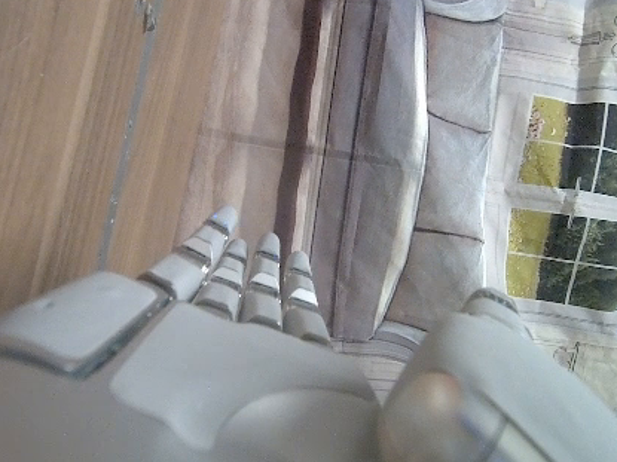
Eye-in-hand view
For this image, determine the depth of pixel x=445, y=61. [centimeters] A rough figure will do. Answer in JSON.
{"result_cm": 61}
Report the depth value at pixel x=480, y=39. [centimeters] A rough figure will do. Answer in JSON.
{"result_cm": 64}
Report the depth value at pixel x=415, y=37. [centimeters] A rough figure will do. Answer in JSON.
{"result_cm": 59}
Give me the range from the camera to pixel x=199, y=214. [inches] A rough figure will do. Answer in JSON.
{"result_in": 21}
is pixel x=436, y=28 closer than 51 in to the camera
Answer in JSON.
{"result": true}
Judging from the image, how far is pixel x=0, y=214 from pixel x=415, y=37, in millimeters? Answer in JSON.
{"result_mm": 624}
